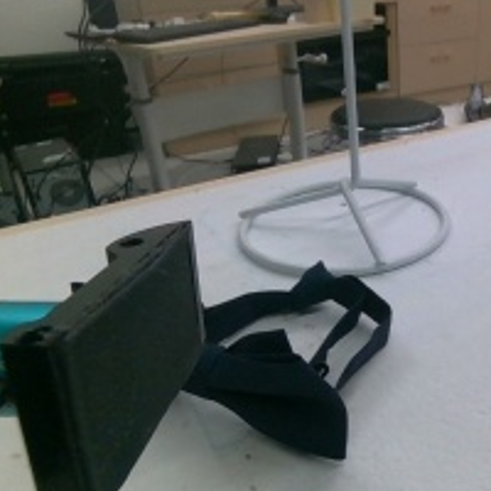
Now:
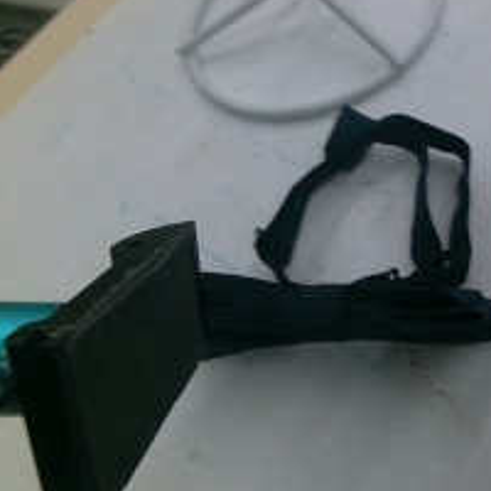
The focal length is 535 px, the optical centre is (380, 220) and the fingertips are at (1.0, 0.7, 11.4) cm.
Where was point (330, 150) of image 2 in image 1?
[293, 290]
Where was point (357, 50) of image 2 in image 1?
[360, 251]
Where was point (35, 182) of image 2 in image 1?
[86, 251]
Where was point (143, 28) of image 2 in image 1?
[231, 199]
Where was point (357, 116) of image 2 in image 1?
[322, 270]
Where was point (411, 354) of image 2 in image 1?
[251, 449]
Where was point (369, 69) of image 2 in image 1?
[360, 263]
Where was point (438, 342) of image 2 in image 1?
[280, 441]
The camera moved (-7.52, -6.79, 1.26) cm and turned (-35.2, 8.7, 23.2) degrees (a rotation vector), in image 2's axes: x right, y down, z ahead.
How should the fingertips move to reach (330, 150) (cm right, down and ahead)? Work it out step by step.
In image 1: (293, 290)
Lens distortion: small
Corrected for the turn = (293, 290) rotated by (35.2, -8.7, -23.2) degrees = (160, -1)
Shift in x = 160 - 330 = -170 px
Pixels from centre = 160 - 380 = -220 px
Depth = (focal length * move right - pixels from centre * move ahead) / shift = (535 * (-7.52) - (-220) * 1.26) / (-170) = (-4023.2 - (-277.2)) / (-170) = -3746 / (-170) = 22.0 cm
Right of the camera = (x - centre x) * depth / focal length = (330 - 380) * 22.0 / 535 = -2.1 cm
Down from the camera = (y - centre y) * depth / focal length = (150 - 220) * 22.0 / 535 = -2.9 cm
Offset = (right, down, depth) - fingertips = (-2.1, -2.9, 22.0) - (1.0, 0.7, 11.4) = (-3.1, -3.6, 10.6) cm
Is that point where the fingertips would close? no
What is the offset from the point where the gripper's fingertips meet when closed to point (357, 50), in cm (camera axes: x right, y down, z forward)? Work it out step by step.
In image 1: (360, 251)
Lens distortion: small
Corrected for the turn = (360, 251) rotated by (35.2, -8.7, -23.2) degrees = (207, -79)
Shift in x = 207 - 357 = -150 px
Pixels from centre = 207 - 380 = -173 px
Depth = (focal length * move right - pixels from centre * move ahead) / shift = (535 * (-7.52) - (-173) * 1.26) / (-150) = (-4023.2 - (-217.98)) / (-150) = -3805.22 / (-150) = 25.4 cm
Right of the camera = (x - centre x) * depth / focal length = (357 - 380) * 25.4 / 535 = -1.1 cm
Down from the camera = (y - centre y) * depth / focal length = (50 - 220) * 25.4 / 535 = -8.1 cm
Offset = (right, down, depth) - fingertips = (-1.1, -8.1, 25.4) - (1.0, 0.7, 11.4) = (-2.1, -8.8, 14.0) cm
Is that point where the fingertips would close? no
